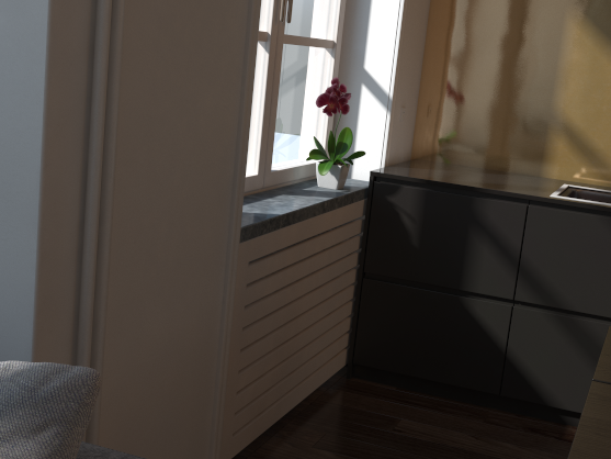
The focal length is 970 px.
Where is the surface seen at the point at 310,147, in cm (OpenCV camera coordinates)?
(13, -191, 2275)

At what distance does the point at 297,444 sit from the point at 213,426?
0.55 metres

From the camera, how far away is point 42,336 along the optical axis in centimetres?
201

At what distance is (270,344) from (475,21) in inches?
77.5

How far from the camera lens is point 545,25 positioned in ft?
14.0

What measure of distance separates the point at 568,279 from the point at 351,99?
1194mm

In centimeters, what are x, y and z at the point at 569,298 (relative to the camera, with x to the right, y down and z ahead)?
(102, 26, 370)

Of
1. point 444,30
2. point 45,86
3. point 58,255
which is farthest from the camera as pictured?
point 444,30

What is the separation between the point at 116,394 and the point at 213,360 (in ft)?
1.73

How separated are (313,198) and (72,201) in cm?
160

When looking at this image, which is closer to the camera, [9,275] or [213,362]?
[9,275]

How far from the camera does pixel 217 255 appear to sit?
9.02 ft

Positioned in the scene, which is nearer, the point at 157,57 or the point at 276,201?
the point at 157,57

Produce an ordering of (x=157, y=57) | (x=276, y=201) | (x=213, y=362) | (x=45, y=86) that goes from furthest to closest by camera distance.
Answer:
(x=276, y=201) → (x=213, y=362) → (x=157, y=57) → (x=45, y=86)

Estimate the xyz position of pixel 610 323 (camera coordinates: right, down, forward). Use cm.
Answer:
(117, 36, 368)

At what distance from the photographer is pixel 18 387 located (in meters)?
1.48

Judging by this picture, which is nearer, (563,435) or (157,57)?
(157,57)

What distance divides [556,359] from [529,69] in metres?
1.35

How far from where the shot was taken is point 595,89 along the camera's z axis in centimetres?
424

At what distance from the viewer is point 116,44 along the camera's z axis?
80.5 inches

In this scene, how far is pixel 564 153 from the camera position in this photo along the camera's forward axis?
4318 millimetres

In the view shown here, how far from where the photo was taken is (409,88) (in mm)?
4359

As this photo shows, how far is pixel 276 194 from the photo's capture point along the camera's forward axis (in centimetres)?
354
